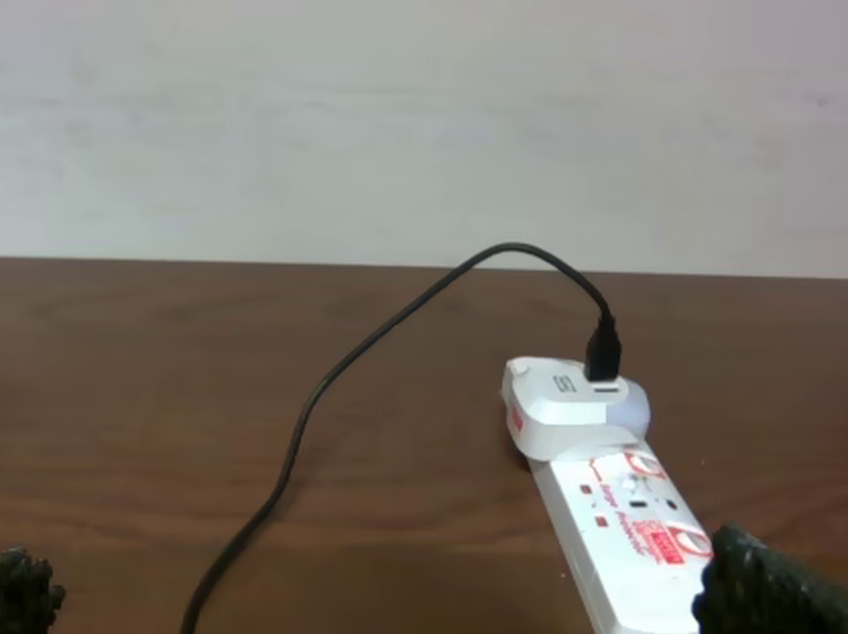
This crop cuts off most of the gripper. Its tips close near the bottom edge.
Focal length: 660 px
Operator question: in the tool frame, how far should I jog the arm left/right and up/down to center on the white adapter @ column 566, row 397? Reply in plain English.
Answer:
To line the gripper up with the white adapter @ column 566, row 397 in its own frame, it should move 0.108 m to the right and 0.088 m down.
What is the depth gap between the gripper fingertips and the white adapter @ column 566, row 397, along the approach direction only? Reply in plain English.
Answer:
The axial distance from the jaws to the white adapter @ column 566, row 397 is 0.234 m.
